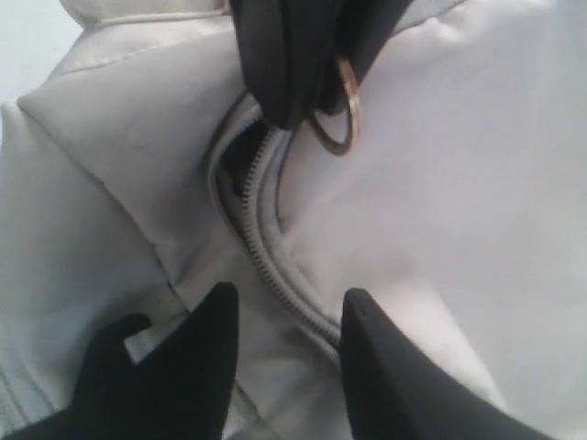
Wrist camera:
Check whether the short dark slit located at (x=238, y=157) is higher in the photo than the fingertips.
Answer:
Yes.
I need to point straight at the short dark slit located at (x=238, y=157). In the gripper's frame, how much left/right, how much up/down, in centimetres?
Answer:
You'd move 1.5 centimetres left and 3.7 centimetres up.
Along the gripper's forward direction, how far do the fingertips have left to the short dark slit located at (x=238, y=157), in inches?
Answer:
1.1 inches more.
